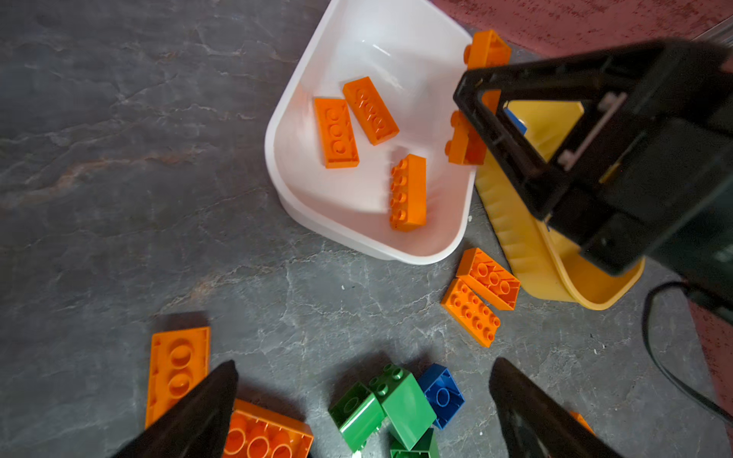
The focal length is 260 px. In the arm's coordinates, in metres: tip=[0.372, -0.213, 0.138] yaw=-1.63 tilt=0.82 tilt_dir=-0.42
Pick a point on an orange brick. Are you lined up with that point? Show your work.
Orange brick: at (367, 105)
Spot straight below the gripper: (305, 339)
Error right in the image ≈ 0.047 m
Error up in the image ≈ 0.207 m
Image right, in the arm's axes = (cos(yaw), sin(yaw)) = (cos(-1.63), sin(-1.63)) = (-0.059, -0.998)
Image up, in the arm's axes = (-sin(yaw), cos(yaw)) = (0.998, -0.059)
Move = error right × image right + error up × image up = 0.047 × (-0.059, -0.998) + 0.207 × (0.998, -0.059) = (0.204, -0.059) m
Goal = tip + move = (0.372, -0.213) + (0.204, -0.059) = (0.576, -0.272) m
Length of the move = √(0.204² + (-0.059)²) = 0.212 m
Lined up (within 0.02 m)? 0.212 ≥ 0.02, so no
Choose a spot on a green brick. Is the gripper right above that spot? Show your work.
Green brick: at (357, 414)
Spot straight below the gripper: (305, 339)
Error right in the image ≈ 0.034 m
Error up in the image ≈ -0.044 m
Image right, in the arm's axes = (cos(yaw), sin(yaw)) = (cos(-1.63), sin(-1.63)) = (-0.059, -0.998)
Image up, in the arm's axes = (-sin(yaw), cos(yaw)) = (0.998, -0.059)
Move = error right × image right + error up × image up = 0.034 × (-0.059, -0.998) + (-0.044) × (0.998, -0.059) = (-0.046, -0.031) m
Goal = tip + move = (0.372, -0.213) + (-0.046, -0.031) = (0.326, -0.244) m
Length of the move = √((-0.046)² + (-0.031)²) = 0.055 m
Lined up (within 0.02 m)? 0.055 ≥ 0.02, so no
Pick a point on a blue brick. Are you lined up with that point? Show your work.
Blue brick: at (436, 382)
Spot straight below the gripper: (305, 339)
Error right in the image ≈ 0.113 m
Error up in the image ≈ -0.035 m
Image right, in the arm's axes = (cos(yaw), sin(yaw)) = (cos(-1.63), sin(-1.63)) = (-0.059, -0.998)
Image up, in the arm's axes = (-sin(yaw), cos(yaw)) = (0.998, -0.059)
Move = error right × image right + error up × image up = 0.113 × (-0.059, -0.998) + (-0.035) × (0.998, -0.059) = (-0.042, -0.111) m
Goal = tip + move = (0.372, -0.213) + (-0.042, -0.111) = (0.330, -0.324) m
Length of the move = √((-0.042)² + (-0.111)²) = 0.119 m
Lined up (within 0.02 m)? 0.119 ≥ 0.02, so no
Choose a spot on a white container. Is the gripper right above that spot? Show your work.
White container: at (395, 42)
Spot straight below the gripper: (305, 339)
Error right in the image ≈ 0.078 m
Error up in the image ≈ 0.291 m
Image right, in the arm's axes = (cos(yaw), sin(yaw)) = (cos(-1.63), sin(-1.63)) = (-0.059, -0.998)
Image up, in the arm's axes = (-sin(yaw), cos(yaw)) = (0.998, -0.059)
Move = error right × image right + error up × image up = 0.078 × (-0.059, -0.998) + 0.291 × (0.998, -0.059) = (0.286, -0.095) m
Goal = tip + move = (0.372, -0.213) + (0.286, -0.095) = (0.658, -0.308) m
Length of the move = √(0.286² + (-0.095)²) = 0.301 m
Lined up (within 0.02 m)? 0.301 ≥ 0.02, so no
